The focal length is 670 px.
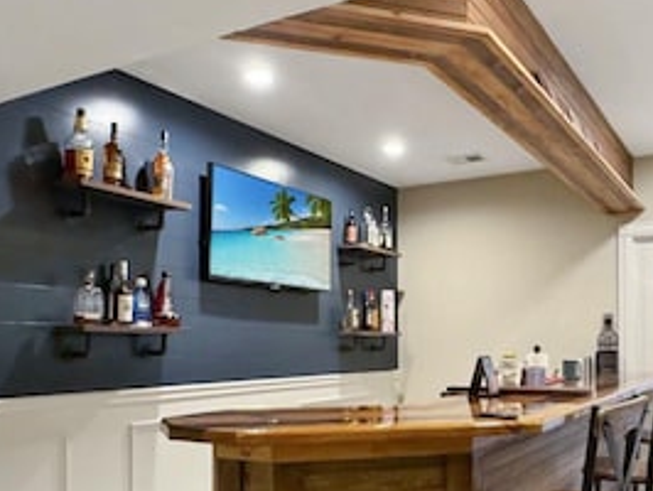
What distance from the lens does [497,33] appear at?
237 cm

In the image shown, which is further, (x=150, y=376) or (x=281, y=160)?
(x=281, y=160)

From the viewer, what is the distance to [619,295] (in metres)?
4.43

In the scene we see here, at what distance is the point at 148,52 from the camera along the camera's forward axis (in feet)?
7.75

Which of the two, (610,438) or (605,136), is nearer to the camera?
(610,438)

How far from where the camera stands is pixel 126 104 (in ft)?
11.2

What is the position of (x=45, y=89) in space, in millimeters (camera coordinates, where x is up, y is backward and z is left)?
(576, -2927, 1043)

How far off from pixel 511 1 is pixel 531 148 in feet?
3.02

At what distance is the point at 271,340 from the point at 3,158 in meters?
1.75

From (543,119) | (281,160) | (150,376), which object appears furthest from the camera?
(281,160)

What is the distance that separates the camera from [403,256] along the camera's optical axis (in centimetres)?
542

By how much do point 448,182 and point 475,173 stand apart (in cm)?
33

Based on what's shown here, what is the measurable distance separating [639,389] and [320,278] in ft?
7.13

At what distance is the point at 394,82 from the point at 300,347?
186 centimetres

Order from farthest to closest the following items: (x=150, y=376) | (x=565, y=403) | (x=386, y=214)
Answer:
(x=386, y=214) → (x=150, y=376) → (x=565, y=403)

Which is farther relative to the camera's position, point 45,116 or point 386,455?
point 45,116

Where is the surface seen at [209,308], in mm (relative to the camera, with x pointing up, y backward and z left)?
(-357, -3784, 593)

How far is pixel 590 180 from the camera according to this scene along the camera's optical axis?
149 inches

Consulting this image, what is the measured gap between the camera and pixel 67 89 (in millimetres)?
3204

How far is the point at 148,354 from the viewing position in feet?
11.3

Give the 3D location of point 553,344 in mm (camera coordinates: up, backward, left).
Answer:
(-732, -4691, -1672)

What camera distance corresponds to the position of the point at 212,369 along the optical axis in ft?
12.3

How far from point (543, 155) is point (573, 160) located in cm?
17
